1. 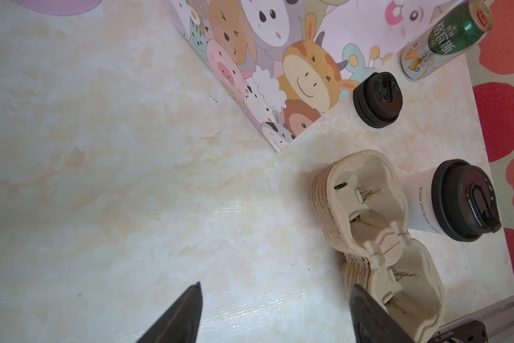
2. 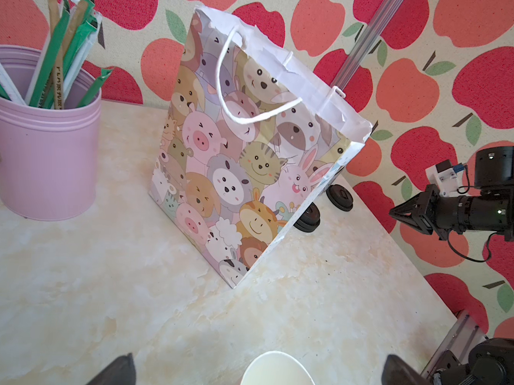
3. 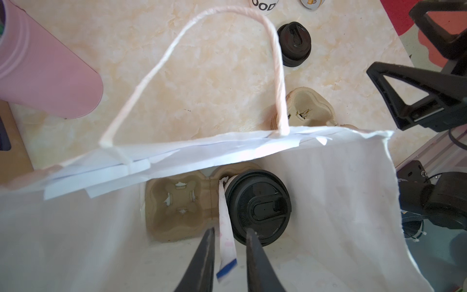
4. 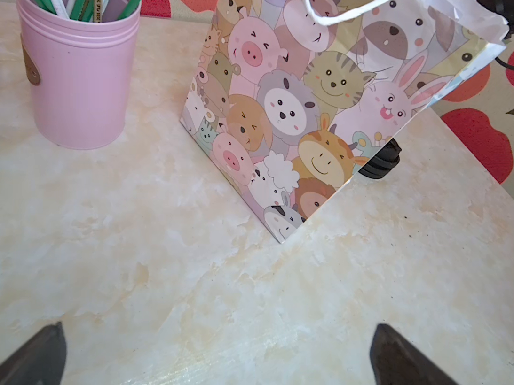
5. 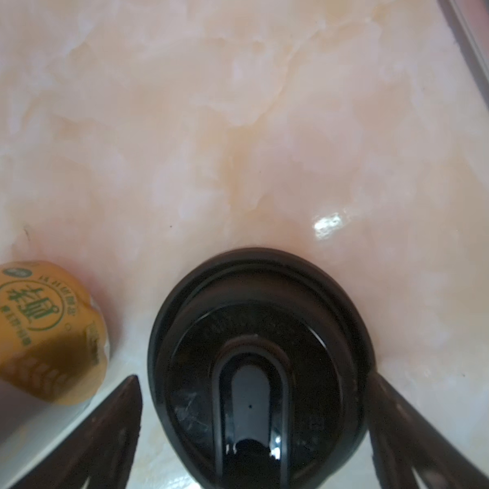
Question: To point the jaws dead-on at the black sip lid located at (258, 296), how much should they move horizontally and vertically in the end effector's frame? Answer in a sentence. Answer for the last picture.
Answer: Aiming the tool tip at the black sip lid located at (258, 296) without moving forward requires 0.3 centimetres to the right and 2.7 centimetres up.

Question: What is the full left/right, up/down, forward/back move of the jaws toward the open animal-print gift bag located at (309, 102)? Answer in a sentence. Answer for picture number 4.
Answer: For the jaws to reach the open animal-print gift bag located at (309, 102), they need to travel 9.0 centimetres to the right, 0.0 centimetres up and 21.9 centimetres forward.

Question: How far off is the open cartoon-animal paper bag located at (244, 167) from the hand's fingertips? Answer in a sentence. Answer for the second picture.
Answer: The open cartoon-animal paper bag located at (244, 167) is located 23.6 centimetres from the end effector's fingertips.

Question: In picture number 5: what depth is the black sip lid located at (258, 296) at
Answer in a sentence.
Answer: From where the picture was taken, the black sip lid located at (258, 296) is about 9.3 centimetres away.

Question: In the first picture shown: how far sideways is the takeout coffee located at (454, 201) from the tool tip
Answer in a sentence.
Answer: The left/right gap between the gripper fingers and the takeout coffee located at (454, 201) measures 19.5 centimetres to the right.

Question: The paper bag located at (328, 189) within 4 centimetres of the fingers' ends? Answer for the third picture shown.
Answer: no

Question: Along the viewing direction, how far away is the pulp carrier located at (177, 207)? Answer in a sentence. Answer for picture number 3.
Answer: The pulp carrier located at (177, 207) sits 31.8 centimetres from the camera.

